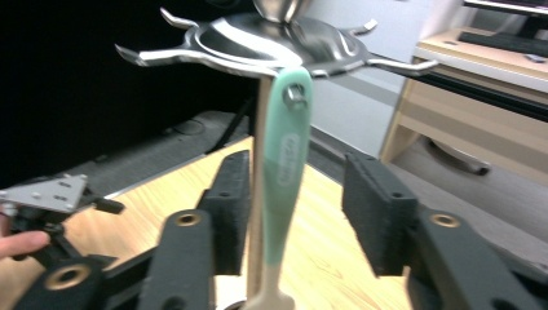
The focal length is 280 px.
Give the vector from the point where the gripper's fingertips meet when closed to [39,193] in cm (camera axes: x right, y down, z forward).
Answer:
(-28.6, 3.9, 21.7)

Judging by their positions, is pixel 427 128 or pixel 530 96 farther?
pixel 427 128

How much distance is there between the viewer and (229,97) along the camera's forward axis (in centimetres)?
201.0

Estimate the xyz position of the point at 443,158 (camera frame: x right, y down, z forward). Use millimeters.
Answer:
(1140, 24, 1869)

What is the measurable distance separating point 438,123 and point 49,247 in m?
1.506

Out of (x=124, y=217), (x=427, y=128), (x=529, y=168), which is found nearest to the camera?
(x=124, y=217)

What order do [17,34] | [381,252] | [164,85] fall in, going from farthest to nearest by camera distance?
[164,85]
[17,34]
[381,252]

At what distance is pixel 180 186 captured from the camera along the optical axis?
0.606 metres

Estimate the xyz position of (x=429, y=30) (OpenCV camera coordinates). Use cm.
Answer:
(73.6, -58.6, 131.3)

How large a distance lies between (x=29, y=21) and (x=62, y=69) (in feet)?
0.653

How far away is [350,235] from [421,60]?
43.44 inches

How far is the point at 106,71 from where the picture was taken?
4.364ft

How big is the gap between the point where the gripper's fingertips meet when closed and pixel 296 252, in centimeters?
41.6

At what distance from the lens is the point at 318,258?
0.485 m

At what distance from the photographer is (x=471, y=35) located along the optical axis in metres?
1.347

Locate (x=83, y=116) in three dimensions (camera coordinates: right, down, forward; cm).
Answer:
(-92.3, -18.4, 135.5)

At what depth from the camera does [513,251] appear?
4.218ft

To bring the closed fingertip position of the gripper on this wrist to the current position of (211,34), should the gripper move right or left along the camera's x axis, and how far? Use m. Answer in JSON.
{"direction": "left", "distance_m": 0.036}

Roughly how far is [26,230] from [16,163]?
1.245 m

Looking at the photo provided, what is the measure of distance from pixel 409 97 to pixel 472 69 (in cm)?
30.5

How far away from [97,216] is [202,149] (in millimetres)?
1232

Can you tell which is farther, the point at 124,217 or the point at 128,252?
the point at 124,217

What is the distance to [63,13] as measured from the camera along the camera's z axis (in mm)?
1108

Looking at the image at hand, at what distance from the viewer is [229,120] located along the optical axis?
6.661 ft

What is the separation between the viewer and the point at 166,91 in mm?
1624

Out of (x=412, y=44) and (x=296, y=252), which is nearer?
(x=296, y=252)

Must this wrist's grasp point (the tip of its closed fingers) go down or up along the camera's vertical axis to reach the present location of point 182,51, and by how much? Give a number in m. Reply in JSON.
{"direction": "up", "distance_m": 0.047}
